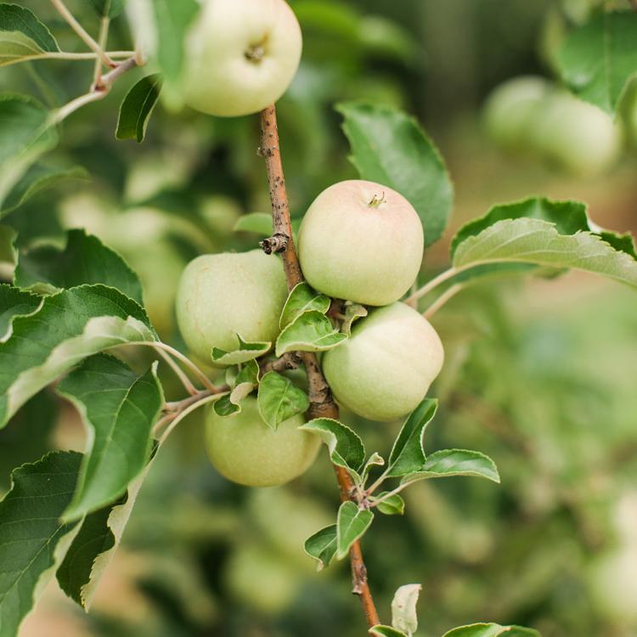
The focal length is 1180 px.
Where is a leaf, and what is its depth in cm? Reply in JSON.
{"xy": [111, 427], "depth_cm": 56.3}
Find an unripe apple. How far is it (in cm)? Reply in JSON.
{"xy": [361, 243], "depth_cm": 59.8}
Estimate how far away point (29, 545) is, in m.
0.609
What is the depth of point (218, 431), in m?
0.647
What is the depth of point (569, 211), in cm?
67.4
